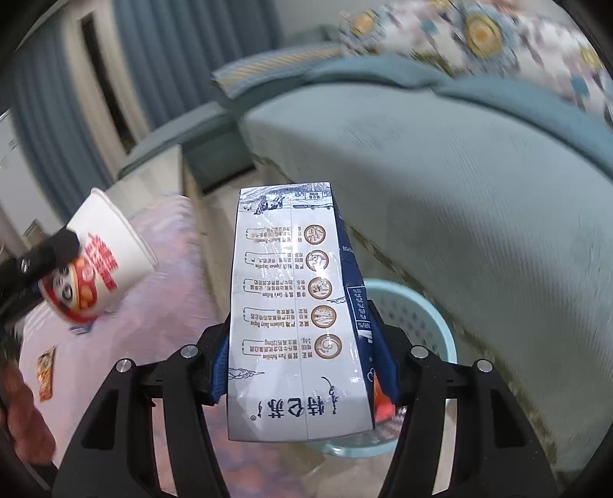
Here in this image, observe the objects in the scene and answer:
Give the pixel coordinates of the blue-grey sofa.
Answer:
[479,192]

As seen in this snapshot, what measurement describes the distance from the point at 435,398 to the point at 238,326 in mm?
77

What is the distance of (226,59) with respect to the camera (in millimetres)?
1559

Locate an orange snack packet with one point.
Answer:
[46,372]

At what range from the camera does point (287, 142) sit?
0.608 meters

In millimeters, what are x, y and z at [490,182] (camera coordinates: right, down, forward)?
(244, -88, 235)

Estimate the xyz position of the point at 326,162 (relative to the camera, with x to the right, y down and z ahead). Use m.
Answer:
(0.041, -0.180, 0.473)

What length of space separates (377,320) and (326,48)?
1.356m

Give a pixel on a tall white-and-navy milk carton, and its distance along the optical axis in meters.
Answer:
(297,310), 0.095 meters

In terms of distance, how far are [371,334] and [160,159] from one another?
106.4cm

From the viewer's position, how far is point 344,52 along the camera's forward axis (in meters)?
0.872

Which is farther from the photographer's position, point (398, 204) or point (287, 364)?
point (398, 204)

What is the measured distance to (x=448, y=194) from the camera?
26.0cm

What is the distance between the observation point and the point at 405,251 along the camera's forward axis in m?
0.389

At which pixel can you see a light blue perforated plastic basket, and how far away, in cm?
(418, 307), 33.2 cm

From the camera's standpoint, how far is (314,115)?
55.4 cm

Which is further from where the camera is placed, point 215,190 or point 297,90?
point 215,190

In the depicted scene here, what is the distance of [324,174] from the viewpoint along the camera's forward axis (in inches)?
20.14

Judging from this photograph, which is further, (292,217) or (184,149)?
(184,149)

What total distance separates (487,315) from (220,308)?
370mm

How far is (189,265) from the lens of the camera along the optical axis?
0.277 m
